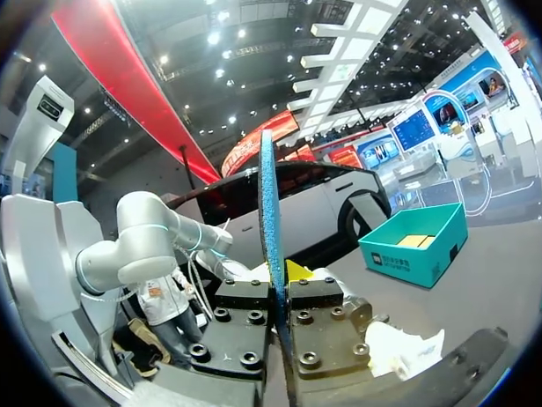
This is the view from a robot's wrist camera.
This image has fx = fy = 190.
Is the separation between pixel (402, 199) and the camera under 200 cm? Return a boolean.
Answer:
False
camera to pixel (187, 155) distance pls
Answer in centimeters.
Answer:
About 587.6 cm
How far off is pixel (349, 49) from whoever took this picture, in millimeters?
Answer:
About 4647 mm
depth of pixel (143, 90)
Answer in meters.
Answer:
About 3.515 m
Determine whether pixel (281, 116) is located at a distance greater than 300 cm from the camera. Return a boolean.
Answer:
True
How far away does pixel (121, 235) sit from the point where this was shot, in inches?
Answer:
About 11.2 in
